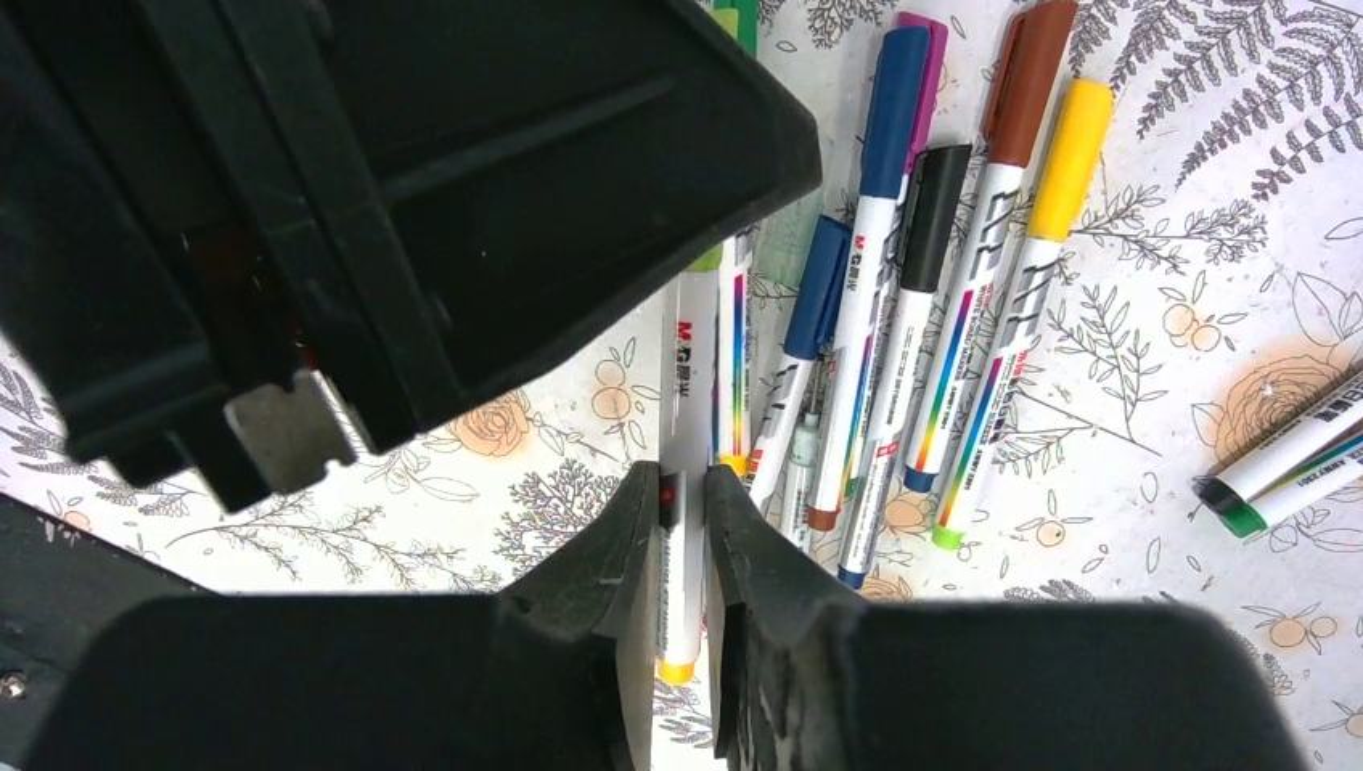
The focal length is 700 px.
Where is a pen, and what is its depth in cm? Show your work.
Pixel: (1085, 113)
Edges: (949, 548), (1096, 84)
Size in pixels = √((1096 - 949)² + (548 - 84)²) = 487 px
Real size ≈ 13.9 cm
Depth = focal length · real size / size in pixels = 700 · 13.9 / 487 = 20.0 cm
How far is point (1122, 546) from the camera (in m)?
0.23
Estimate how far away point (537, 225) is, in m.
0.09
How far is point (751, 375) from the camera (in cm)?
22.1
